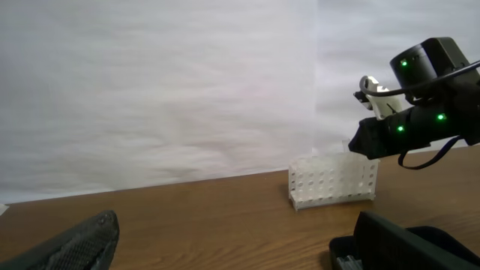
Would a 23 cm slot accommodate the white holed block seen at <332, 181> widthwise? Return a boolean.

true

Longest side of the white holed block seen at <332, 181> — how long?

It measures roughly 19.0 cm.

how far away is the white holed block seen at <332, 181> from the camera in this shot

Roughly 50.8 cm.

